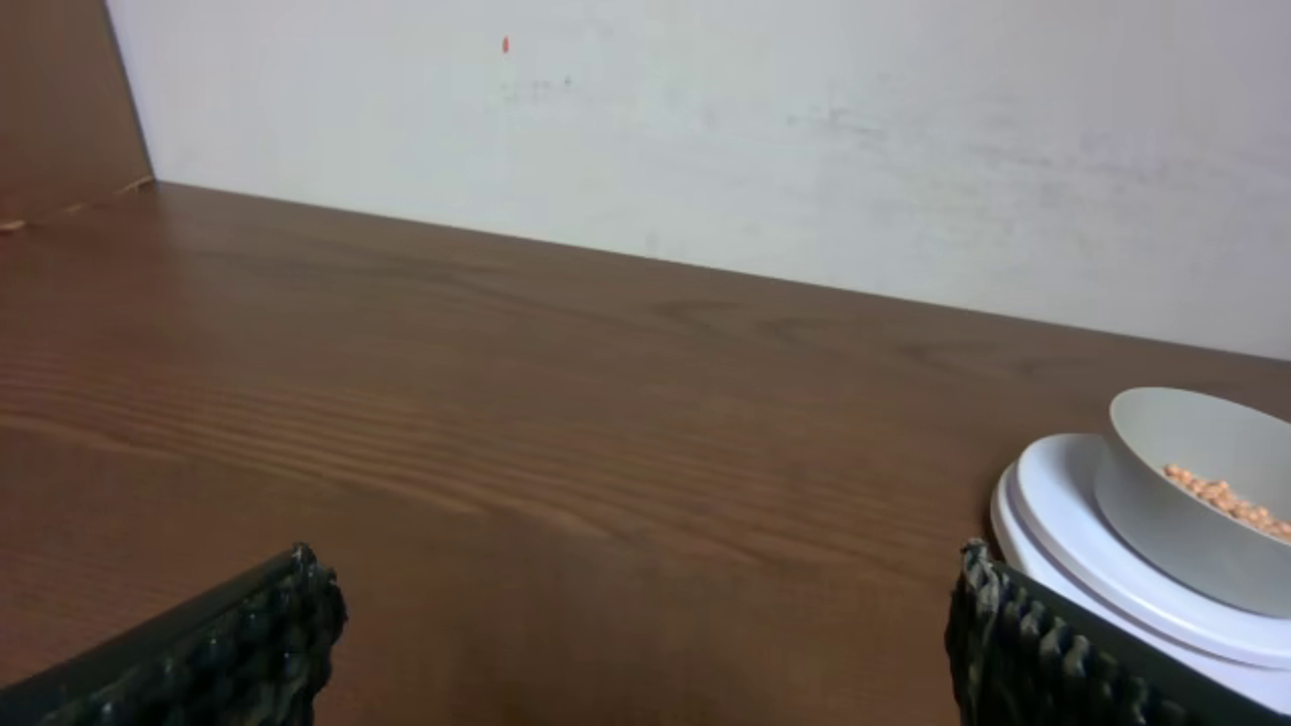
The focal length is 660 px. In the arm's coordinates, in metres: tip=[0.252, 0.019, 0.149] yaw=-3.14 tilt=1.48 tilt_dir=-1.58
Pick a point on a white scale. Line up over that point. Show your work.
White scale: at (1060, 543)
Spot straight below the gripper: below the picture
Offset right in the picture ~ 0.202 m
Offset up in the picture ~ 0.147 m
Picture right, in the arm's axes = (cos(yaw), sin(yaw)) = (cos(-3.14), sin(-3.14)) = (-1.000, -0.002)
Picture up, in the arm's axes = (-sin(yaw), cos(yaw)) = (0.002, -1.000)
Move = offset right * picture right + offset up * picture up = 0.202 * (-1.000, -0.002) + 0.147 * (0.002, -1.000) = (-0.202, -0.147) m
Target = tip + move = (0.252, 0.019) + (-0.202, -0.147) = (0.050, -0.128) m
Distance to move = sqrt((-0.202)**2 + (-0.147)**2) = 0.250 m
Already lined up (within 0.02 m)? 0.250 >= 0.02, so no
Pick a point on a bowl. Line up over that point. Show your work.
Bowl: at (1191, 430)
Spot straight below the gripper: below the picture
Offset right in the picture ~ 0.293 m
Offset up in the picture ~ 0.207 m
Picture right, in the arm's axes = (cos(yaw), sin(yaw)) = (cos(-3.14), sin(-3.14)) = (-1.000, -0.002)
Picture up, in the arm's axes = (-sin(yaw), cos(yaw)) = (0.002, -1.000)
Move = offset right * picture right + offset up * picture up = 0.293 * (-1.000, -0.002) + 0.207 * (0.002, -1.000) = (-0.293, -0.208) m
Target = tip + move = (0.252, 0.019) + (-0.293, -0.208) = (-0.041, -0.189) m
Distance to move = sqrt((-0.293)**2 + (-0.208)**2) = 0.359 m
Already lined up (within 0.02 m)? 0.359 >= 0.02, so no
